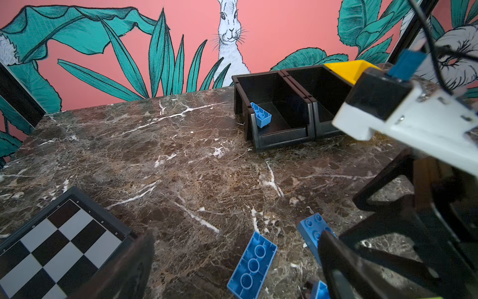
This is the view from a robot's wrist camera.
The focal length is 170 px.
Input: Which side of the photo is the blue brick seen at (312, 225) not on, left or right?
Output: Left.
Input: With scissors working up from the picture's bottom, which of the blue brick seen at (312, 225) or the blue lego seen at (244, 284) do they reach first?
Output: The blue lego.
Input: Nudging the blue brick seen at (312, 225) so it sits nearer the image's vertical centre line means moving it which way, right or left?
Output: Left.
